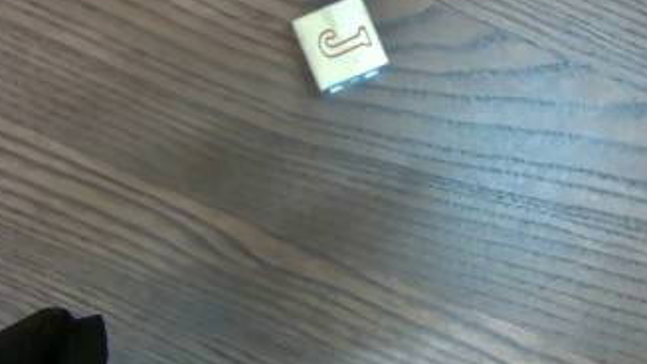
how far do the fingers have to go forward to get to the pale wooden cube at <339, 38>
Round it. 17 centimetres
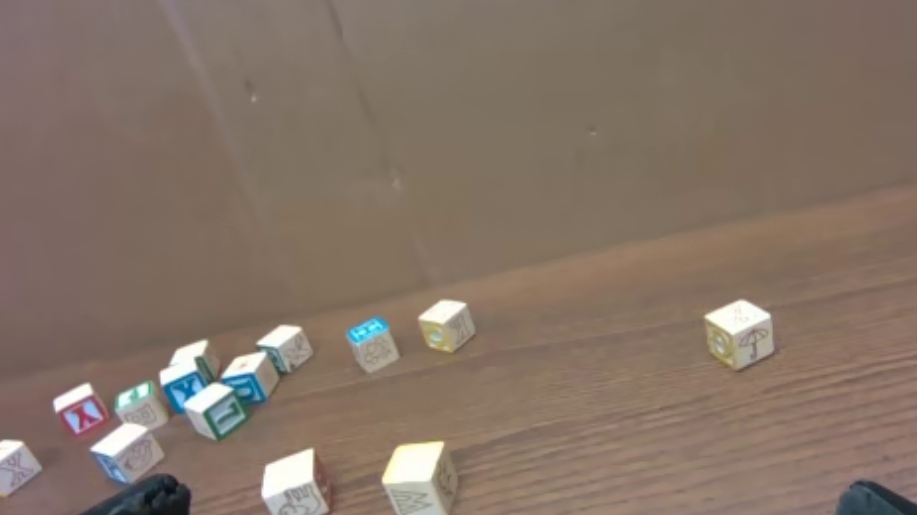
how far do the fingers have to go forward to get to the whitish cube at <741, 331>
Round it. 28 centimetres
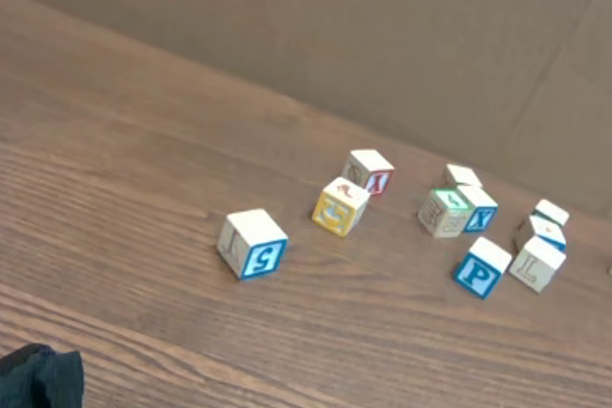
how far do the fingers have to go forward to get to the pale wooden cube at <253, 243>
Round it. 22 centimetres
